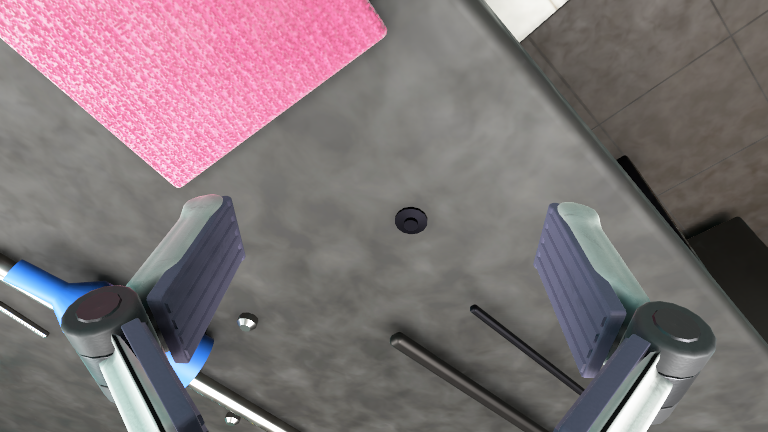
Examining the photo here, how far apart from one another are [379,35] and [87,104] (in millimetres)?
222

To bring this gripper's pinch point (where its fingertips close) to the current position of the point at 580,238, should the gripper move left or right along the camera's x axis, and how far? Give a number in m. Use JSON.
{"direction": "right", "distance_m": 0.051}

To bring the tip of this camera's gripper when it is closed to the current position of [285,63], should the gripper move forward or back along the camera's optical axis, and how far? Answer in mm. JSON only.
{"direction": "forward", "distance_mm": 140}

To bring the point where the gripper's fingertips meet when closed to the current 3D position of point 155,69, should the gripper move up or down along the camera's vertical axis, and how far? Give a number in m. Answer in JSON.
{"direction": "up", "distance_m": 0.104}

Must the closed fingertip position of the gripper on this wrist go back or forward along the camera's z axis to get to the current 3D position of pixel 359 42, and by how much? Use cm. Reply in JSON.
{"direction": "forward", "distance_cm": 12.7}

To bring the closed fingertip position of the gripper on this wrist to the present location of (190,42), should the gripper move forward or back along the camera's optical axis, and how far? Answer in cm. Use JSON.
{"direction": "forward", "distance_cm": 13.7}

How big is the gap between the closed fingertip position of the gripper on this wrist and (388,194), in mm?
212

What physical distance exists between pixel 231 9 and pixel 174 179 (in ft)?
0.50

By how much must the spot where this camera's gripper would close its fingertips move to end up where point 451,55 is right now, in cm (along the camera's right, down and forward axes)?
(4.2, -10.8, 13.7)

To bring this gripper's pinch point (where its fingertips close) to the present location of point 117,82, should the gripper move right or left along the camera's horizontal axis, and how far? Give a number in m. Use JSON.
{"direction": "left", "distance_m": 0.188}

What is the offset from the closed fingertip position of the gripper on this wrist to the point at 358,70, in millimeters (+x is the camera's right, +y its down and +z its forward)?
(-19, -102, 149)

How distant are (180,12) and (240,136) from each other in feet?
0.29

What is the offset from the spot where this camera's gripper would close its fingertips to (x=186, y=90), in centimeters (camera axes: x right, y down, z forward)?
(-13.9, -9.2, 15.9)

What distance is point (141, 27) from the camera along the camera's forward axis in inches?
10.66

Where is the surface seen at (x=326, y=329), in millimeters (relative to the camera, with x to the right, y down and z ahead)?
(-64, 126, 470)

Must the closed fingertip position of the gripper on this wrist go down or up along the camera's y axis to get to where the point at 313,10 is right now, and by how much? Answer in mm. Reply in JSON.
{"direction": "up", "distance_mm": 128}

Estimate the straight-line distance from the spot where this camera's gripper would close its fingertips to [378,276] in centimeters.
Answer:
27.8

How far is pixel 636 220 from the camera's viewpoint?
34.0cm

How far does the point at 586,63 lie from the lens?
3.180ft

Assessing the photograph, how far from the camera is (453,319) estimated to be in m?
0.44
